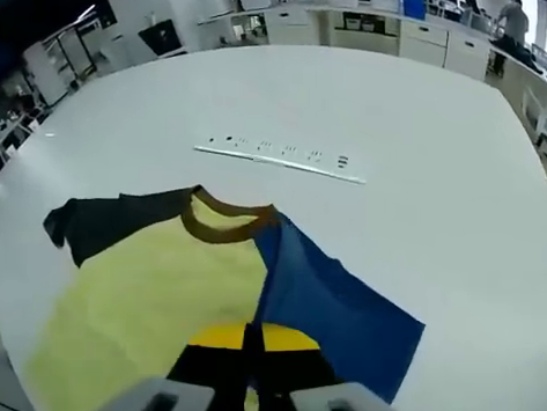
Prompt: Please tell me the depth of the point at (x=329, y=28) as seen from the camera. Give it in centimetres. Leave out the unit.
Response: 213.1

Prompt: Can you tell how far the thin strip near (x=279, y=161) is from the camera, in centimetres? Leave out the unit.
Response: 36.5

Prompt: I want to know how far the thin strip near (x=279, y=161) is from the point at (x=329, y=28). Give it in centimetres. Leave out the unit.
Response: 266.3

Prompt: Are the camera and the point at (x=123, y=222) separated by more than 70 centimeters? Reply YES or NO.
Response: NO

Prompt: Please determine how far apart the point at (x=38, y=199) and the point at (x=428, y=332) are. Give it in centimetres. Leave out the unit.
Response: 85.0

